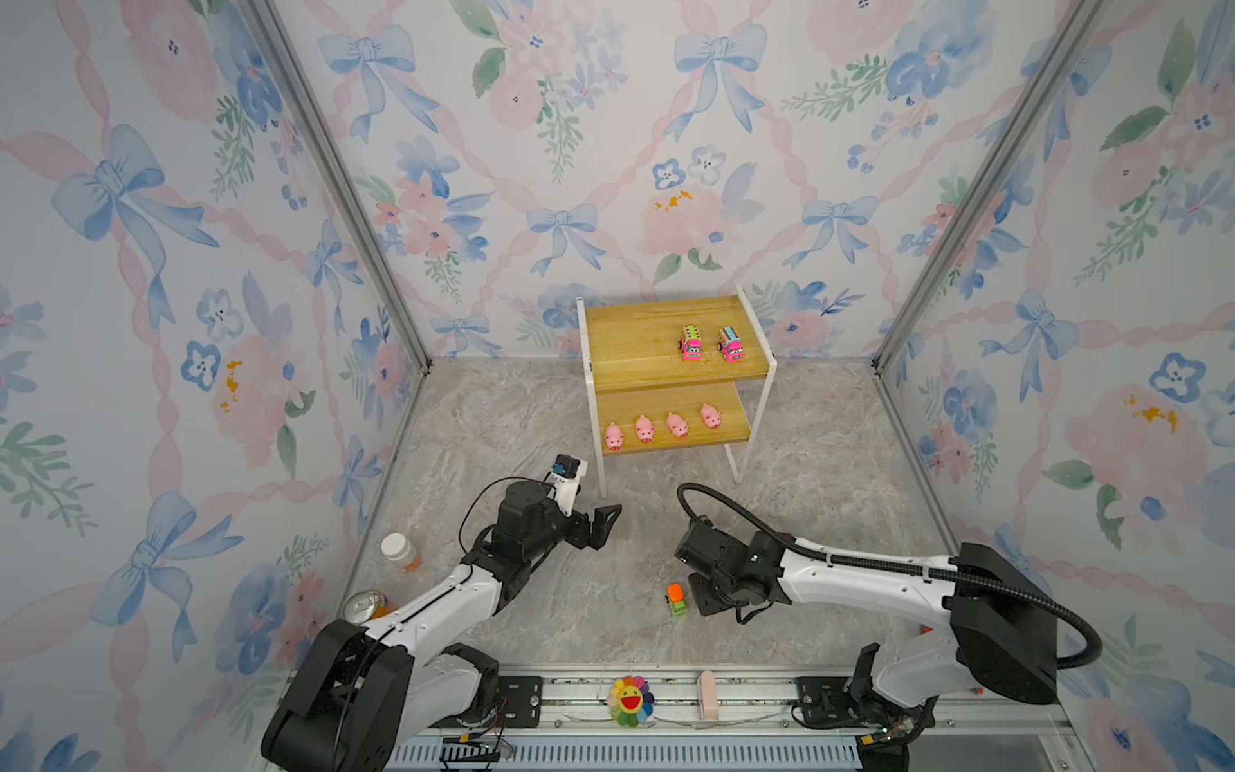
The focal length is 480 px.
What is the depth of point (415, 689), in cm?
53.6
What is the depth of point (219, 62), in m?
0.639
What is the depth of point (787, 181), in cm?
91.1
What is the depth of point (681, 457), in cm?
104.7
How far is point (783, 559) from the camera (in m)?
0.579
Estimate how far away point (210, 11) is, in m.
0.627
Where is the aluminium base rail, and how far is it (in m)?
(595, 720), 0.744 m
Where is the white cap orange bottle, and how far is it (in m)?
(395, 547), 0.838 m
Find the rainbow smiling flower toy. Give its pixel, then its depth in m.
(630, 699), 0.749 m
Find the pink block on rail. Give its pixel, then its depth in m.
(709, 692), 0.749 m
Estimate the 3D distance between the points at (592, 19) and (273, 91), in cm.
50.6
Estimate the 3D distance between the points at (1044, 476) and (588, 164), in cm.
94.6
